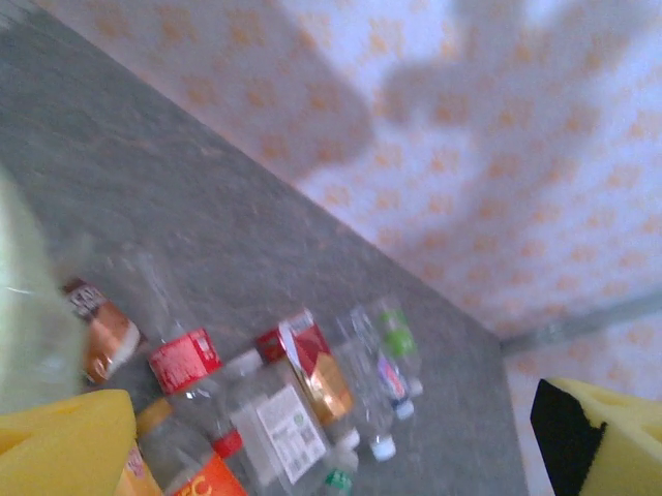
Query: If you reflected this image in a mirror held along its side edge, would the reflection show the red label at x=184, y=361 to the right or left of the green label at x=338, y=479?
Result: right
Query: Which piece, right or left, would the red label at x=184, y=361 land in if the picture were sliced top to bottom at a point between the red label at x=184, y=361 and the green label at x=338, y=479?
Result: left
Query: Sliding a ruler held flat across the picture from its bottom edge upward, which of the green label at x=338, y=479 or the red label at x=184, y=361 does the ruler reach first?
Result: the green label
